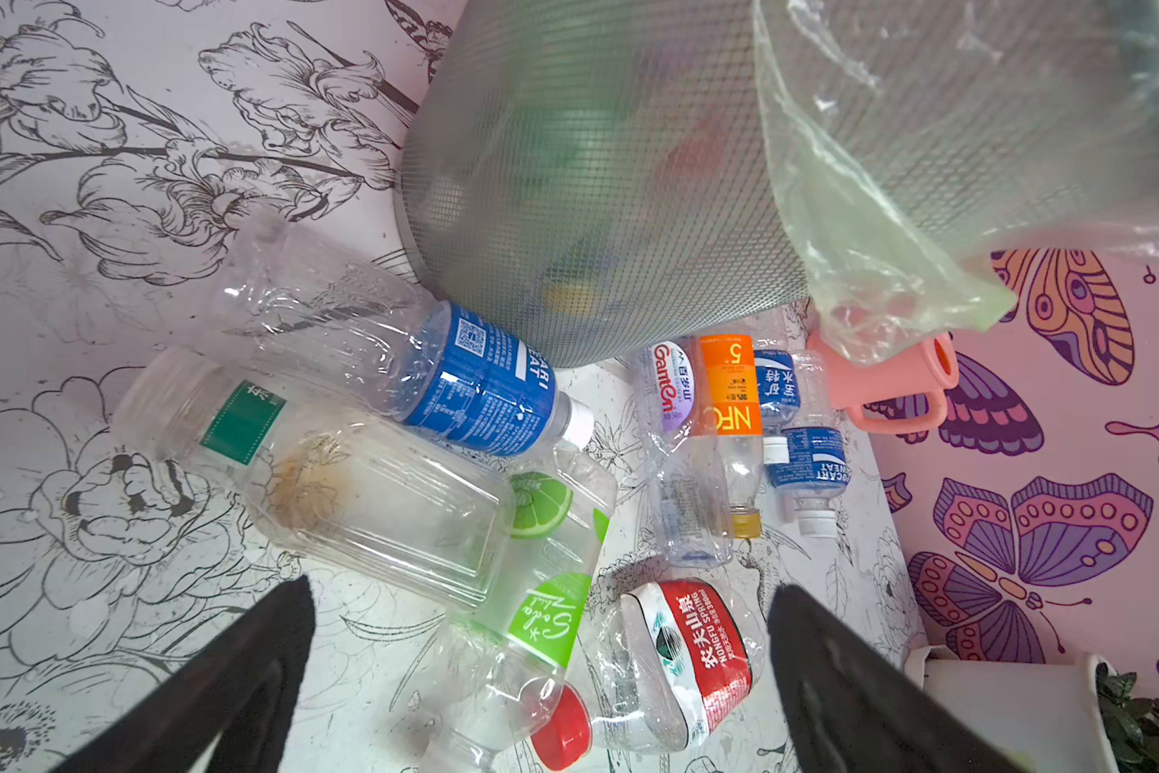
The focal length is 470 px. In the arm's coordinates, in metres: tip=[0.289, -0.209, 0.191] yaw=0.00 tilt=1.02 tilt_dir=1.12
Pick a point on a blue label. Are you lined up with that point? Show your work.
Blue label: pixel (488, 399)
Going straight down, the gripper lands at: (328, 583)
Offset right in the image ≈ 0.048 m
Offset up in the image ≈ 0.079 m
Image right, in the arm's axes = (cos(yaw), sin(yaw)) = (cos(0.00), sin(0.00)) = (1.000, 0.000)
Image up, in the arm's axes = (-sin(yaw), cos(yaw)) = (0.000, 1.000)
Move = offset right · image right + offset up · image up = 0.048 · (1.000, 0.000) + 0.079 · (0.000, 1.000) = (0.048, 0.079) m
Goal = tip + move = (0.289, -0.209) + (0.048, 0.079) = (0.337, -0.130) m
Length of the move = √(0.048² + 0.079²) = 0.092 m
Lined up (within 0.02 m)? 0.092 ≥ 0.02, so no
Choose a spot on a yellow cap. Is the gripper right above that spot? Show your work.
Yellow cap: pixel (745, 519)
Going straight down, the gripper lands at: (328, 583)
Offset right in the image ≈ 0.287 m
Offset up in the image ≈ 0.037 m
Image right, in the arm's axes = (cos(yaw), sin(yaw)) = (cos(0.00), sin(0.00)) = (1.000, 0.000)
Image up, in the arm's axes = (-sin(yaw), cos(yaw)) = (0.000, 1.000)
Move = offset right · image right + offset up · image up = 0.287 · (1.000, 0.000) + 0.037 · (0.000, 1.000) = (0.287, 0.037) m
Goal = tip + move = (0.289, -0.209) + (0.287, 0.037) = (0.576, -0.172) m
Length of the move = √(0.287² + 0.037²) = 0.289 m
Lined up (within 0.02 m)? 0.289 ≥ 0.02, so no
